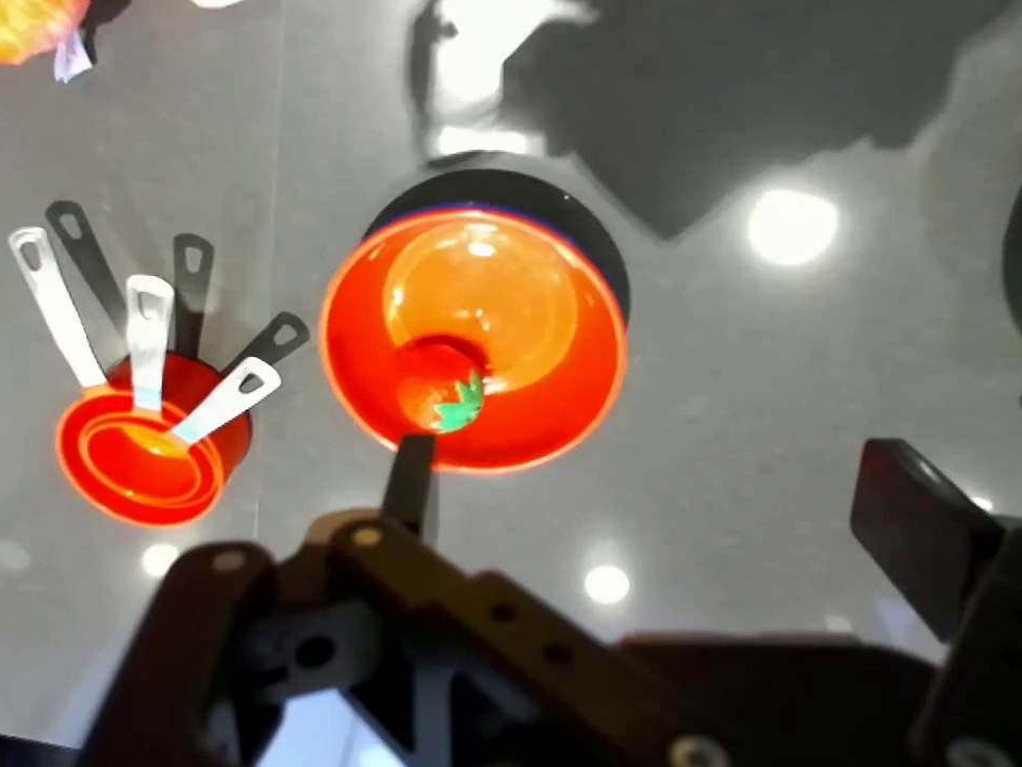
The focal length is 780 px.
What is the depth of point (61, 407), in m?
0.452
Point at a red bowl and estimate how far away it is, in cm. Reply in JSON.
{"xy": [466, 278], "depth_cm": 38.4}
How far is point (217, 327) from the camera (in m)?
0.416
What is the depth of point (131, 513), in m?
0.437
